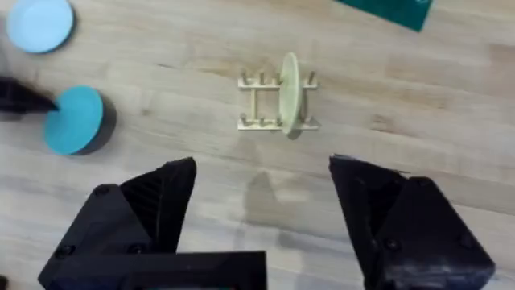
Prompt: Can you tell how far the light blue plate at x=72, y=124 is from the camera? In cm, please. Reply in plain English.
Response: In this image, the depth of the light blue plate at x=72, y=124 is roughly 45.8 centimetres.

Prompt: Actual length of the light blue plate at x=72, y=124, please. In cm, please. Reply in plain English.
Response: The longest measurement of the light blue plate at x=72, y=124 is around 11.3 centimetres.

